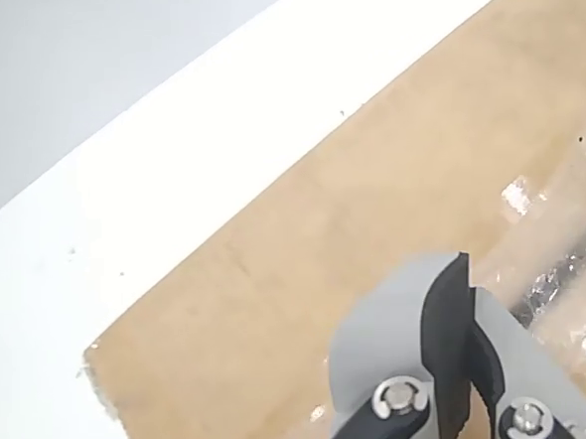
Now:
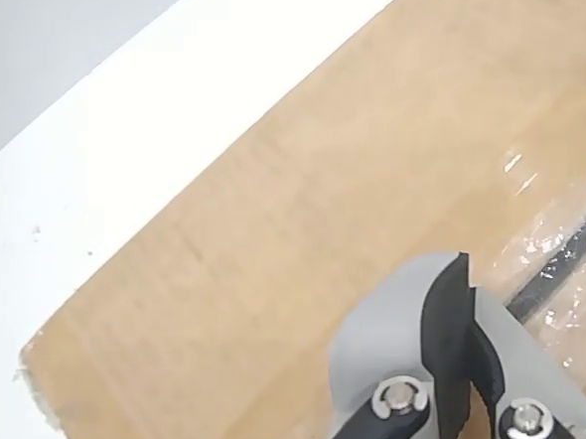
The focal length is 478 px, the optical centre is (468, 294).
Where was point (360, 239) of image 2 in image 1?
[386, 258]
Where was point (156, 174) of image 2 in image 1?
[185, 201]
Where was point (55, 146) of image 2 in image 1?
[91, 173]
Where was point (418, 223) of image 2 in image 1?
[437, 245]
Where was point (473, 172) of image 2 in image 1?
[484, 202]
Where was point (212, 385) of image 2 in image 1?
[254, 381]
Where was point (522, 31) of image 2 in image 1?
[527, 85]
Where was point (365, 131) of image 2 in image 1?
[392, 166]
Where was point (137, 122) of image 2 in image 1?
[169, 153]
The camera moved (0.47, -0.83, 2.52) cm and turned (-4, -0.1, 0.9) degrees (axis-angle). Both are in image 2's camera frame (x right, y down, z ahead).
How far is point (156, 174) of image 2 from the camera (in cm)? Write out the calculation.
In image 1: (185, 201)
Lens distortion: too large to triangulate
Estimated depth ≈ 35.7 cm
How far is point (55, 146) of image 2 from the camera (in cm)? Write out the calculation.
In image 1: (91, 173)
Lens distortion: too large to triangulate
Estimated depth ≈ 36.6 cm
